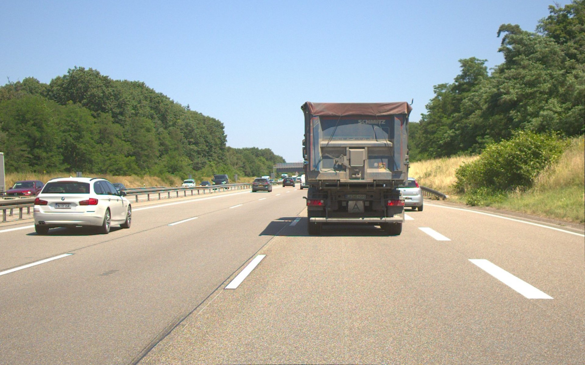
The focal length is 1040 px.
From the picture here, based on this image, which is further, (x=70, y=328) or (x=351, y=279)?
(x=351, y=279)

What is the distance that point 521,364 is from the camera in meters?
8.52

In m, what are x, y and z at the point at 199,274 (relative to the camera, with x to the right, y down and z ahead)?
(-1.40, 1.47, 16.10)

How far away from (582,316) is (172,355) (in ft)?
16.0

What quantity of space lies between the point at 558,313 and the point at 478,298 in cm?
166

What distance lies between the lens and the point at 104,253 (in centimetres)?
2066

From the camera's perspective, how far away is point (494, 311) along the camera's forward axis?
1204 cm

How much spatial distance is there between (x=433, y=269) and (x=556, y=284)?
264 centimetres

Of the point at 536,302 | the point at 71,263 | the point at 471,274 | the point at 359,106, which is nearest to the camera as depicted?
the point at 536,302

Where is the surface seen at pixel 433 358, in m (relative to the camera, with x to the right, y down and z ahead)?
(1.22, 1.53, 8.92)

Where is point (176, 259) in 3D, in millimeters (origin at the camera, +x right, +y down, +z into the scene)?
(-2067, 1466, 18998)

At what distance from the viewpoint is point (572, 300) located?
12898 mm

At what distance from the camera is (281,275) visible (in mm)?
16140

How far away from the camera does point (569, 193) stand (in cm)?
4094

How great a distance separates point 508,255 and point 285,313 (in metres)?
9.38

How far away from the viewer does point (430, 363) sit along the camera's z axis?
28.2 feet

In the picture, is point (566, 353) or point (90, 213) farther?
point (90, 213)

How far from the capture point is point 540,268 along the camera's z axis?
1736cm

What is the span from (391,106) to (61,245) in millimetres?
8181

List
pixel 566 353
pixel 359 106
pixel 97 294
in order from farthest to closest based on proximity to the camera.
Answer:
pixel 359 106 > pixel 97 294 > pixel 566 353

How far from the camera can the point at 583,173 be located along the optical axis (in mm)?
41367

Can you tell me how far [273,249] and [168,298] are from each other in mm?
8778

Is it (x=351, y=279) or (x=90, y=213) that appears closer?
(x=351, y=279)
